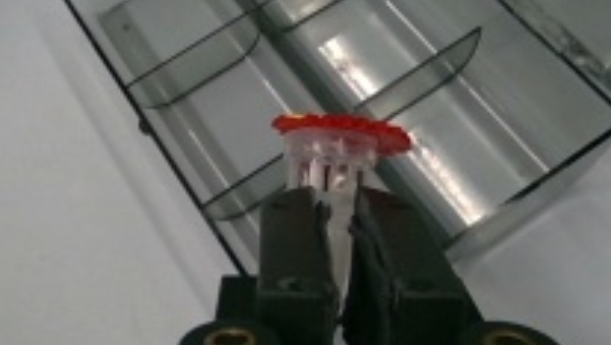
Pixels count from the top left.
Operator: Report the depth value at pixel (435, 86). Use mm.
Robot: 251 mm
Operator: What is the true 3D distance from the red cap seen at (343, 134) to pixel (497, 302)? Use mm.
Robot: 152 mm
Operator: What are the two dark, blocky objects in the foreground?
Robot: Gripper jaws
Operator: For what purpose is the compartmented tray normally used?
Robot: Storing and sorting small items
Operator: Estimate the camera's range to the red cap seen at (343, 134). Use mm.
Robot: 91 mm
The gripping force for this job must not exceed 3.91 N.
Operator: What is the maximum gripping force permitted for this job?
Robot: 3.91 N
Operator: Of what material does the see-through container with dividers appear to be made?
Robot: Transparent plastic
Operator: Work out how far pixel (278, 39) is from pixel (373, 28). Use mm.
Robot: 39 mm
